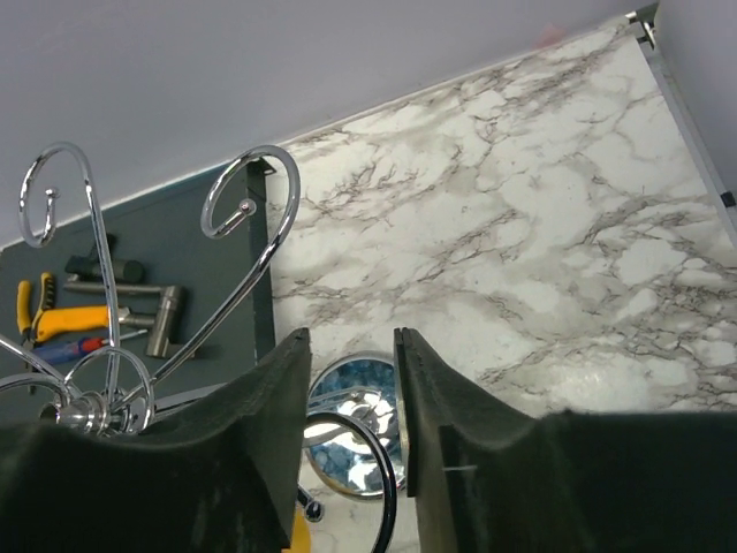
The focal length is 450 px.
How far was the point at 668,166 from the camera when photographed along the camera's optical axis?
0.44m

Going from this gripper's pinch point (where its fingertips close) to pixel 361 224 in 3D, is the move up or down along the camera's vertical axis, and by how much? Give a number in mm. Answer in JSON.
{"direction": "up", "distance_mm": 86}

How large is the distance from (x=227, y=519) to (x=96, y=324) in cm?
58.3

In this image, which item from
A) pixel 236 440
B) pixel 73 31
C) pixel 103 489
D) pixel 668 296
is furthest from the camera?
pixel 73 31

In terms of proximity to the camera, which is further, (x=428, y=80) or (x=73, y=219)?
(x=73, y=219)

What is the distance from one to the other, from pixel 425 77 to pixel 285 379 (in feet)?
1.72

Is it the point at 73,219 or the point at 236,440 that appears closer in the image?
the point at 236,440

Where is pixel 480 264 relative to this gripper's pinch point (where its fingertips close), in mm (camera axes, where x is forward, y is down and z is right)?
(324, -36, 120)

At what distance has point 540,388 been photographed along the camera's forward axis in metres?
0.42

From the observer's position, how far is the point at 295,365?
12.9 centimetres

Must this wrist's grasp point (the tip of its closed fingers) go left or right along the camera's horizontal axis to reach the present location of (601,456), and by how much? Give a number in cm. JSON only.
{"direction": "right", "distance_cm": 2.2}

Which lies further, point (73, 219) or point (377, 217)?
point (73, 219)

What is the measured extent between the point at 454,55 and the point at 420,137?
0.10 m

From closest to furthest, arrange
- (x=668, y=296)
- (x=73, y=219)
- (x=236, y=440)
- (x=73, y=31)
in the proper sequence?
(x=236, y=440)
(x=668, y=296)
(x=73, y=31)
(x=73, y=219)

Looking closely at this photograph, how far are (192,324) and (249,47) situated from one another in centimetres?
31.3

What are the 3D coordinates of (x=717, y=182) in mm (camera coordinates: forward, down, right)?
(424, -93, 329)

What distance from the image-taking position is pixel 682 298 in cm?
40.1

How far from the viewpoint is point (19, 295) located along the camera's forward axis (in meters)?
0.62

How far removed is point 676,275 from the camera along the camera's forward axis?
408mm

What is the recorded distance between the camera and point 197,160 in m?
0.64

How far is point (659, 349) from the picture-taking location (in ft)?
1.30

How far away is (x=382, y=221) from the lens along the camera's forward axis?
0.53 metres

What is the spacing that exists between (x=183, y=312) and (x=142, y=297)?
6.6 centimetres

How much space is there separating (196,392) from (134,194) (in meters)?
0.36

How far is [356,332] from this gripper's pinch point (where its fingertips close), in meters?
0.35

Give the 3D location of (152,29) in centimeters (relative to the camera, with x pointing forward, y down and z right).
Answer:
(44.8, -25.1, -22.0)

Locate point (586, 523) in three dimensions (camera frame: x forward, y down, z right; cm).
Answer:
(3.0, 1.6, 1.5)
